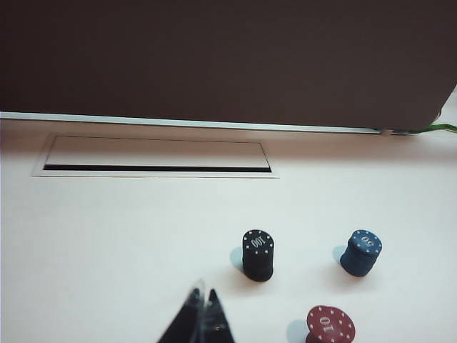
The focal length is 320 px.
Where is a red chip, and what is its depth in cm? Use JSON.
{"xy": [330, 323], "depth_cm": 32.7}
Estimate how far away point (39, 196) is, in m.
0.468
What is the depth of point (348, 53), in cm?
59.3
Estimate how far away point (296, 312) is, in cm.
38.7
